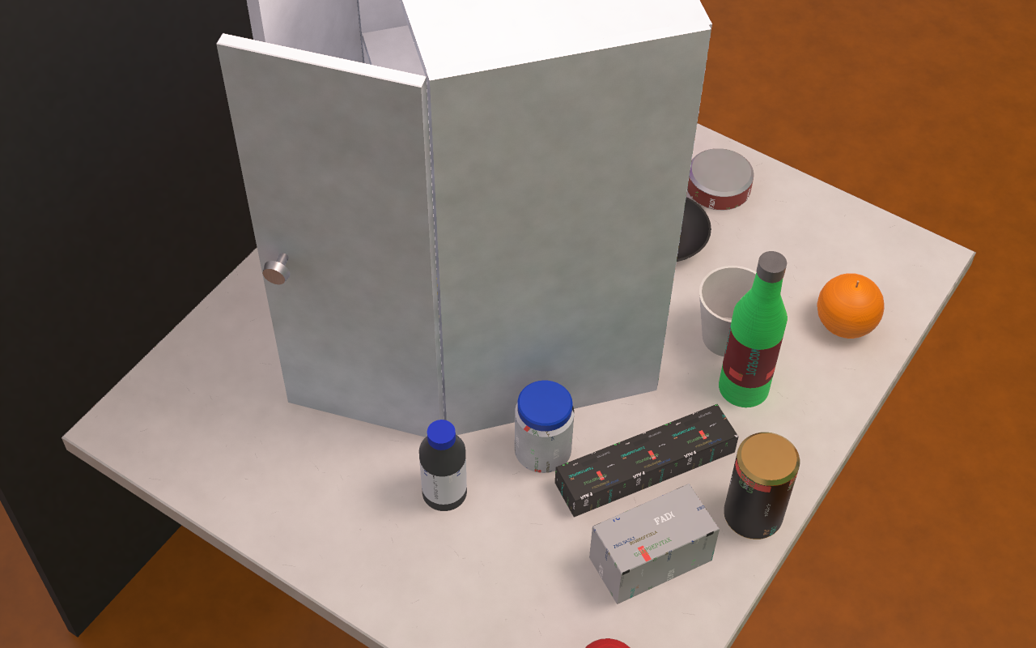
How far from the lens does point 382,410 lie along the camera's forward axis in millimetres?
1678

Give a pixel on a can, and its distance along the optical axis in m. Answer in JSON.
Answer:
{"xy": [720, 179], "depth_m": 1.903}

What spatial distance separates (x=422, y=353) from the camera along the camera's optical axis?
1.566 m

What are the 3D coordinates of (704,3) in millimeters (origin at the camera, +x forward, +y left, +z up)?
(3277, -414, 711)

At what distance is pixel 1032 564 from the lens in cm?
243.8

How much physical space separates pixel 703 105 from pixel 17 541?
5.242ft

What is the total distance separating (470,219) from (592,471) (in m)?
0.367

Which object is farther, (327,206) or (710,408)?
(710,408)

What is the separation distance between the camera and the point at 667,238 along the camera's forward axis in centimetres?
152.0

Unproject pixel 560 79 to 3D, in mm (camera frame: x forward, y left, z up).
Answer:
(1299, -37, 215)

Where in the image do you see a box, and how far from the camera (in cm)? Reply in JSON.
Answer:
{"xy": [653, 543], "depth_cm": 154.1}

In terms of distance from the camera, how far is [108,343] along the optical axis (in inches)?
80.21

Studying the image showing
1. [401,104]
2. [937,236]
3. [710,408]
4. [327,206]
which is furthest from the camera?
[937,236]

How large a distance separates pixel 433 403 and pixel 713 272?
1.225 ft

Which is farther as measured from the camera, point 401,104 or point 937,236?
point 937,236

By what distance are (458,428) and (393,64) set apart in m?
0.419

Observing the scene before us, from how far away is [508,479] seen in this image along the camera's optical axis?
1.668 m

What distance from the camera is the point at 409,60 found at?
1.669 meters

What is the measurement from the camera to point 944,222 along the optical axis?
2.892 metres
